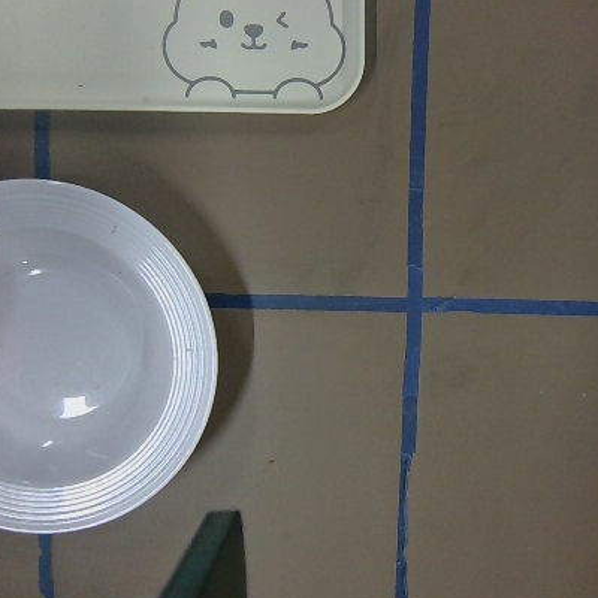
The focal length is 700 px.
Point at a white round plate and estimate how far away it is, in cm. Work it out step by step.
Location: (69, 343)
Opposite edges: (67, 184), (67, 529)
Size in pixels = 529 - 184 = 345 px
True size: about 22.2 cm
Depth = focal length * true size / size in pixels = 700 * 22.2 / 345 = 45.0 cm
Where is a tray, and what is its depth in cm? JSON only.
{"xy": [88, 11], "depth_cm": 44.1}
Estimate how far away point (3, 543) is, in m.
0.478
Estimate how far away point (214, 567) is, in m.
0.124
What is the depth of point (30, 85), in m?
0.445
